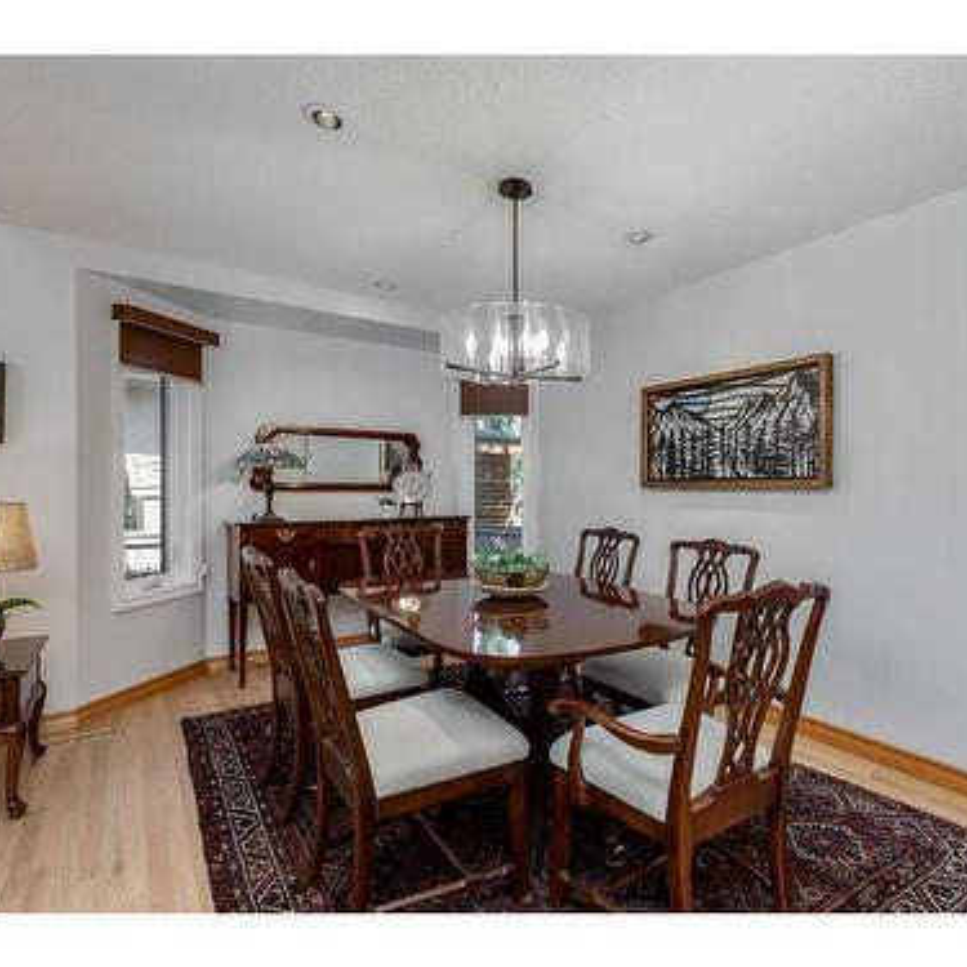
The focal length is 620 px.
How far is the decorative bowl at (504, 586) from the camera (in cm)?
251.0
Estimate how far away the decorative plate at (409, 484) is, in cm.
446.1
